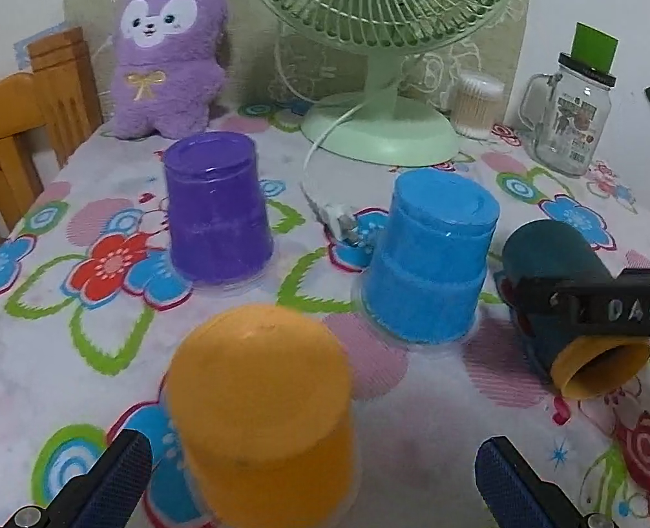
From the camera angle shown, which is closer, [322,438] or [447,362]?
[322,438]

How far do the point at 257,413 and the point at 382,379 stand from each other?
113 mm

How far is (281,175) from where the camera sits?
34.6cm

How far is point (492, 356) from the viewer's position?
0.211 metres

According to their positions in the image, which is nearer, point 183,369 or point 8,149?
point 183,369

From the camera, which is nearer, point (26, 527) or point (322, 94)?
point (26, 527)

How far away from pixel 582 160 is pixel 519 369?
0.328 metres

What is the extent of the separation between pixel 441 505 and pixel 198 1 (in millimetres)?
469

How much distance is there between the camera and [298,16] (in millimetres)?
268

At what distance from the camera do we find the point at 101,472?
7.6 centimetres

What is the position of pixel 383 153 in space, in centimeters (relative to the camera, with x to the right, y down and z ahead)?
(5.6, -10.7, 36.9)

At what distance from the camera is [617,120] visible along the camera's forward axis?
1.635 ft

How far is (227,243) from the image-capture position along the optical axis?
21.9 cm

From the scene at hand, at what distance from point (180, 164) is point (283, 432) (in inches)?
6.20

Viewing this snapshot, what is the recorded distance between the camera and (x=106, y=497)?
0.236 ft

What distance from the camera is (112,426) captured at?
0.165 m

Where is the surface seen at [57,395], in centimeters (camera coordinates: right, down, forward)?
(-14.7, 6.7, 17.3)
